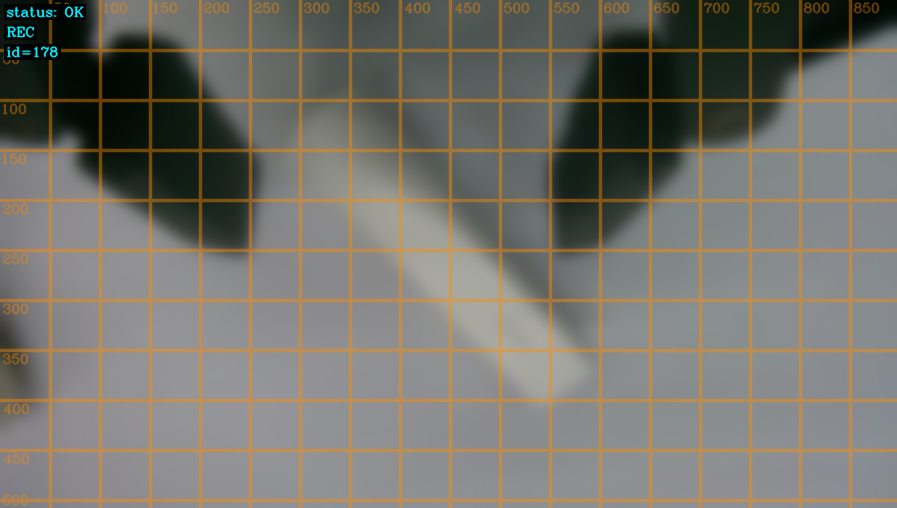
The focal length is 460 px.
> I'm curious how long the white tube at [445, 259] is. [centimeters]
8.7 cm
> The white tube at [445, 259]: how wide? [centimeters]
2.1 cm
